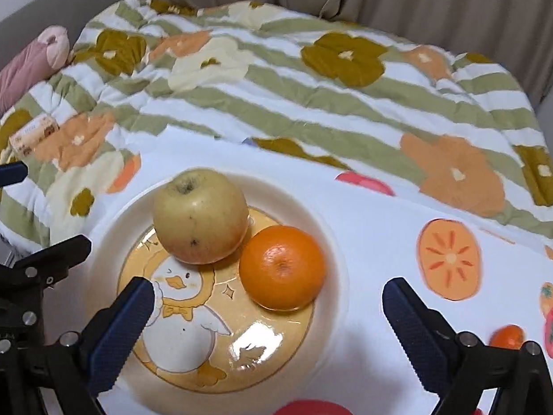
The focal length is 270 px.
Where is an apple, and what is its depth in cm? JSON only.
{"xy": [201, 217], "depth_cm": 17.1}
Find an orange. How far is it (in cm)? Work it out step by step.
Pixel: (283, 267)
Edges: (239, 259), (325, 278)
Size in pixels = √((325 − 239)² + (278 − 259)²) = 88 px
Real size ≈ 5.7 cm
Depth = focal length × real size ÷ size in pixels = 270 × 5.7 ÷ 88 = 17.5 cm
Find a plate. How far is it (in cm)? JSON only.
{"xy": [334, 250], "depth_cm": 18.6}
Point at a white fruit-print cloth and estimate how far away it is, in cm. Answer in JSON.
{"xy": [398, 255], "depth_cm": 21.7}
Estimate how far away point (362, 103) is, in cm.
60.2
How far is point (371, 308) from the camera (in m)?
0.193
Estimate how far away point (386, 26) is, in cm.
88.0
